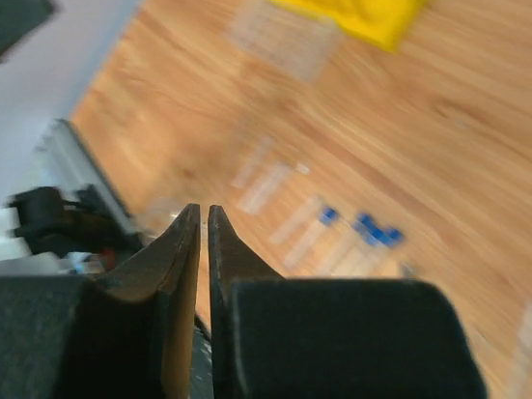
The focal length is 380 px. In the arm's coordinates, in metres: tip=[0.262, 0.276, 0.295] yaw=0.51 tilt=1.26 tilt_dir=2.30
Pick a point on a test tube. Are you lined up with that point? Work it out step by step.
Test tube: pixel (329, 214)
Going straight down, the gripper lands at: (374, 260)
Offset right in the image ≈ -0.041 m
Offset up in the image ≈ 0.050 m
Image right, in the arm's axes = (cos(yaw), sin(yaw)) = (cos(0.51), sin(0.51)) = (0.873, 0.488)
Image up, in the arm's axes = (-sin(yaw), cos(yaw)) = (-0.488, 0.873)
Move = offset right × image right + offset up × image up = -0.041 × (0.873, 0.488) + 0.050 × (-0.488, 0.873) = (-0.060, 0.024) m
Target = tip + move = (0.262, 0.276) + (-0.060, 0.024) = (0.202, 0.300) m
Length of the move = √((-0.060)² + 0.024²) = 0.065 m
Lined up (within 0.02 m)? 0.065 ≥ 0.02, so no
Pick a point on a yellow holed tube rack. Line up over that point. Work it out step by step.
Yellow holed tube rack: pixel (374, 3)
Going straight down, the gripper lands at: (374, 260)
Offset right in the image ≈ 0.040 m
Offset up in the image ≈ 0.271 m
Image right, in the arm's axes = (cos(yaw), sin(yaw)) = (cos(0.51), sin(0.51)) = (0.873, 0.488)
Image up, in the arm's axes = (-sin(yaw), cos(yaw)) = (-0.488, 0.873)
Move = offset right × image right + offset up × image up = 0.040 × (0.873, 0.488) + 0.271 × (-0.488, 0.873) = (-0.097, 0.256) m
Target = tip + move = (0.262, 0.276) + (-0.097, 0.256) = (0.165, 0.532) m
Length of the move = √((-0.097)² + 0.256²) = 0.274 m
Lined up already (within 0.02 m)? 0.274 ≥ 0.02, so no
